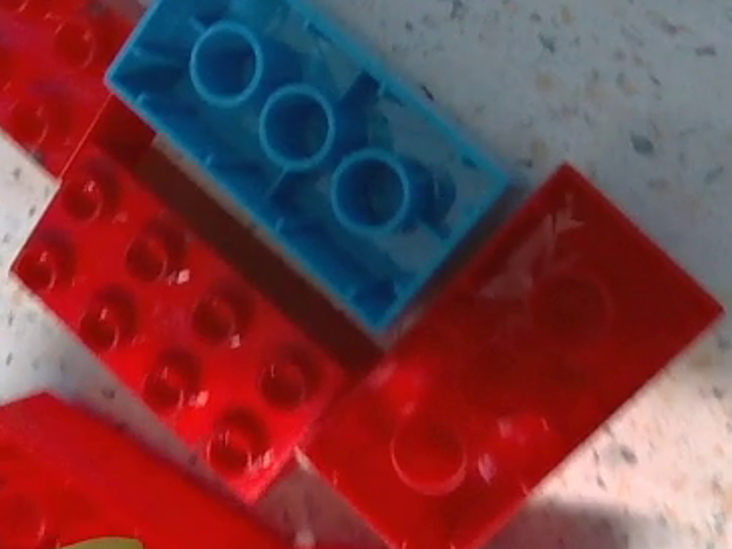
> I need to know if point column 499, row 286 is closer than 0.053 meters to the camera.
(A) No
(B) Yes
(A) No
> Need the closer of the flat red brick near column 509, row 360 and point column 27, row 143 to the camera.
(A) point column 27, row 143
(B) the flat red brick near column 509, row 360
(B) the flat red brick near column 509, row 360
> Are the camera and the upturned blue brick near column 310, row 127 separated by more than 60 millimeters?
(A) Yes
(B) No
(A) Yes
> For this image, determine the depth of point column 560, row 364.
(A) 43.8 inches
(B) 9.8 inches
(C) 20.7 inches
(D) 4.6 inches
(D) 4.6 inches
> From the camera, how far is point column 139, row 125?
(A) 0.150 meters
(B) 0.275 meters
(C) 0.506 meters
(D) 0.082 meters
(A) 0.150 meters
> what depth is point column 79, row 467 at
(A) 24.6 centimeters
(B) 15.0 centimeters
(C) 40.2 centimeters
(B) 15.0 centimeters
